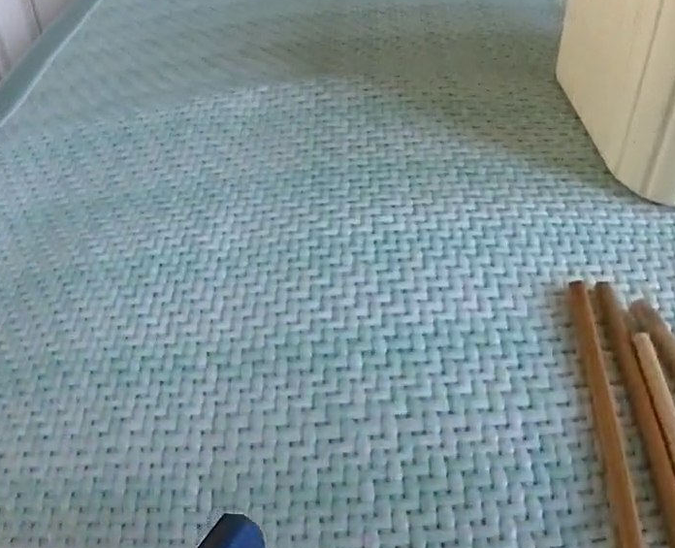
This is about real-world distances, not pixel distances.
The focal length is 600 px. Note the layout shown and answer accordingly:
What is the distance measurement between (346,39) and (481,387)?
24.0cm

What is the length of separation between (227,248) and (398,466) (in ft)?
0.35

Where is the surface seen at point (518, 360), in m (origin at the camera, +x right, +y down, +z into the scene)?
(0.054, 0.026, 0.172)

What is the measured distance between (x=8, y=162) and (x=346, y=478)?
26.1 cm

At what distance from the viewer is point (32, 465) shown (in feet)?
0.56

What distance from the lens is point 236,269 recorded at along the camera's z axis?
0.699 ft

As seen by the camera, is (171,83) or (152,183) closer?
(152,183)

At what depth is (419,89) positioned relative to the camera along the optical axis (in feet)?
0.93

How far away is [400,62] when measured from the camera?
0.30 m

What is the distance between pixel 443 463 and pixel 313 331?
60 millimetres

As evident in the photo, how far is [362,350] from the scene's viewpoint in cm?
18.2

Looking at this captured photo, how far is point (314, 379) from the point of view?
177mm

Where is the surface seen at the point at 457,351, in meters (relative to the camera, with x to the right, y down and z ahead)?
(0.036, 0.023, 0.178)

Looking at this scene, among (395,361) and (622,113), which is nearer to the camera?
(395,361)

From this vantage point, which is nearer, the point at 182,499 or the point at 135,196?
the point at 182,499

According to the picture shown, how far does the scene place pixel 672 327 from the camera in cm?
17.5

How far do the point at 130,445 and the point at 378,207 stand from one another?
0.12 meters

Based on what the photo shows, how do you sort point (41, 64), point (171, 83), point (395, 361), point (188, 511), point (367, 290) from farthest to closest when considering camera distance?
point (41, 64), point (171, 83), point (367, 290), point (395, 361), point (188, 511)

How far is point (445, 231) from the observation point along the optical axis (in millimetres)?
214

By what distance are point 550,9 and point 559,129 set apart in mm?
152

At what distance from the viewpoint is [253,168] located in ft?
0.83

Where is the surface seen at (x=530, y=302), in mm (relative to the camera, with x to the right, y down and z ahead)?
(62, 9, 188)

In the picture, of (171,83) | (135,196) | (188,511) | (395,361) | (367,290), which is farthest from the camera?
(171,83)
